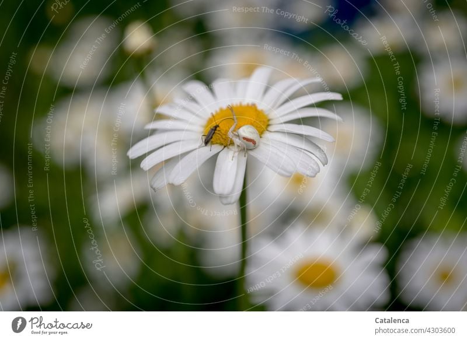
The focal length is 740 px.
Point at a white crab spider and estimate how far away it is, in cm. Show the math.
Position in the image: (243, 135)
Edge pixels: (228, 106), (253, 148)
Apparent size = sqrt((253 - 228)**2 + (148 - 106)**2) = 49 px
Actual size ~ 1.1 cm
Depth = focal length * actual size / apparent size = 740 * 1.1 / 49 = 16.6 cm
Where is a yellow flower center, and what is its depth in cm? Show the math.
Position in the image: (241, 120)
Edge pixels: (204, 130), (265, 114)
Apparent size = sqrt((265 - 204)**2 + (130 - 114)**2) = 63 px
Actual size ~ 1.5 cm
Depth = focal length * actual size / apparent size = 740 * 1.5 / 63 = 17.6 cm
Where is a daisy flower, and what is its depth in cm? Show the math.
Position in the image: (236, 132)
Edge pixels: (128, 153), (336, 116)
Apparent size = sqrt((336 - 128)**2 + (153 - 116)**2) = 211 px
Actual size ~ 4.9 cm
Depth = focal length * actual size / apparent size = 740 * 4.9 / 211 = 17.2 cm
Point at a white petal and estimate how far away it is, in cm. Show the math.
Position in the image: (306, 115)
Edge pixels: (269, 121), (341, 118)
Apparent size = sqrt((341 - 269)**2 + (121 - 118)**2) = 72 px
Actual size ~ 1.7 cm
Depth = focal length * actual size / apparent size = 740 * 1.7 / 72 = 17.5 cm
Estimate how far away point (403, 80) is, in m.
0.212
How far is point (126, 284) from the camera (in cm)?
19.9
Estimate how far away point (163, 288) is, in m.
0.196
